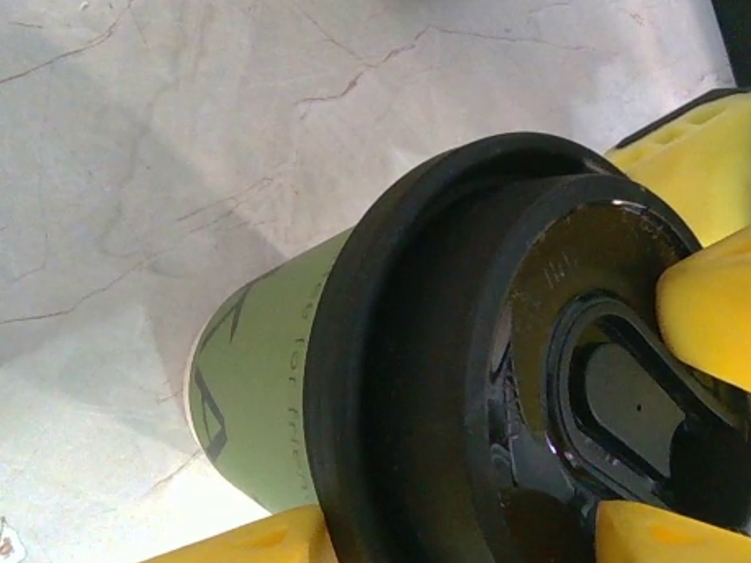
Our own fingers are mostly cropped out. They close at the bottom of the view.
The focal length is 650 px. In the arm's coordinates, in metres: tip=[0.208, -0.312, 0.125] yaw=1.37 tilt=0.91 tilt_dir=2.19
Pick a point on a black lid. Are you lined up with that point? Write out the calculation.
Black lid: pixel (419, 441)
Going straight down, the gripper lands at: (464, 538)
Offset right in the image ≈ -0.015 m
Offset up in the image ≈ 0.015 m
Image right, in the arm's axes = (cos(yaw), sin(yaw)) = (cos(1.37), sin(1.37)) = (0.199, 0.980)
Image up, in the arm's axes = (-sin(yaw), cos(yaw)) = (-0.980, 0.199)
Move = offset right × image right + offset up × image up = -0.015 × (0.199, 0.980) + 0.015 × (-0.980, 0.199) = (-0.018, -0.012) m
New position = tip + move = (0.208, -0.312) + (-0.018, -0.012) = (0.190, -0.324) m
Length of the move = √((-0.018)² + (-0.012)²) = 0.022 m
Lined up (within 0.02 m)? 0.022 ≥ 0.02, so no
